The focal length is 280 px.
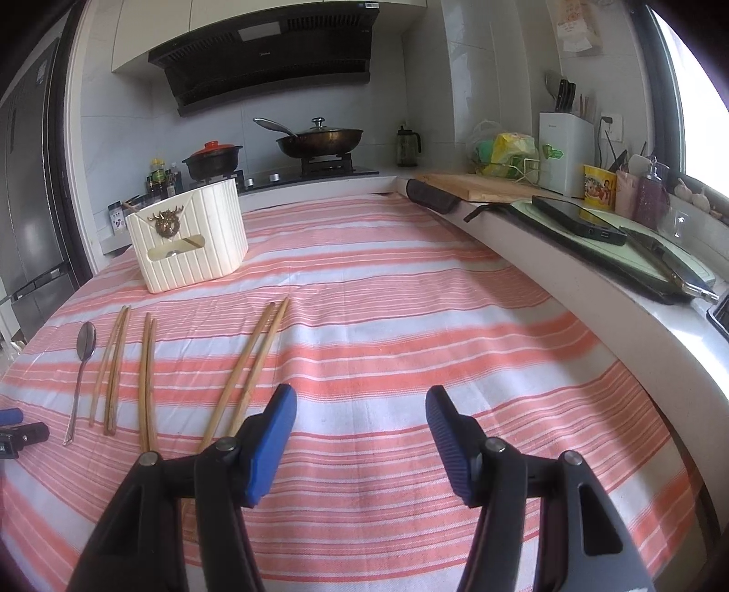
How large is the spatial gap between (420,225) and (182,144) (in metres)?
1.291

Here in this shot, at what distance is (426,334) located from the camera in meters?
0.218

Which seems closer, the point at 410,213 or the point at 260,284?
the point at 260,284

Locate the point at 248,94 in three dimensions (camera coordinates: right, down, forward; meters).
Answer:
(-0.486, -0.972, 0.871)

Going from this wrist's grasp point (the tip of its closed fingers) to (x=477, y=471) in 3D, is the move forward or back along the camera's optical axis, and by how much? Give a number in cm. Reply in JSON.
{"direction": "back", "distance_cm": 6.3}

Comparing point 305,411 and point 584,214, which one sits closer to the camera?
point 305,411

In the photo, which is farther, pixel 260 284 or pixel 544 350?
pixel 260 284

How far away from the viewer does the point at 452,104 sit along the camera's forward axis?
690 mm

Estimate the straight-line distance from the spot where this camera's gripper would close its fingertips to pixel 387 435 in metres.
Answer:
0.040

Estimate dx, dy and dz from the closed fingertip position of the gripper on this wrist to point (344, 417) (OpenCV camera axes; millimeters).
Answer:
(-10, 25, 31)

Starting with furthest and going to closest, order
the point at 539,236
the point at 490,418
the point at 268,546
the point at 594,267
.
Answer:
1. the point at 539,236
2. the point at 594,267
3. the point at 490,418
4. the point at 268,546

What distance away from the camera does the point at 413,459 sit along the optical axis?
133 millimetres

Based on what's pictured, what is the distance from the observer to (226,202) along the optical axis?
0.327 m

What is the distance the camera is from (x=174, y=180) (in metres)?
1.001

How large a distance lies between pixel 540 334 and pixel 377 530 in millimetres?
199

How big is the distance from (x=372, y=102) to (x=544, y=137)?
2.733 ft

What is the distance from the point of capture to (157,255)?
30.9 centimetres

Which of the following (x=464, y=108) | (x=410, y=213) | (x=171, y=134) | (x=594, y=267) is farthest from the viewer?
(x=171, y=134)

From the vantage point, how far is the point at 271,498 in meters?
0.115

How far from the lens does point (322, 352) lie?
0.688ft

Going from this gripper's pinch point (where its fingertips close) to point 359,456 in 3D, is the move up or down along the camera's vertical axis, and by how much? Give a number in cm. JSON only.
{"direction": "down", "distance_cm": 4.0}

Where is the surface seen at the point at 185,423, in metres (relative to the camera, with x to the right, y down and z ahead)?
(-0.119, 0.075, 0.155)

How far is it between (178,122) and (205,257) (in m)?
1.248

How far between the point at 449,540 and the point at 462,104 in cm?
103.6

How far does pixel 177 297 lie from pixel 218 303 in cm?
8.3

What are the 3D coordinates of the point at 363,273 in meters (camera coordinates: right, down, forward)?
(0.004, -0.047, 0.317)

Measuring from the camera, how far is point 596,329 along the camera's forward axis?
0.175m
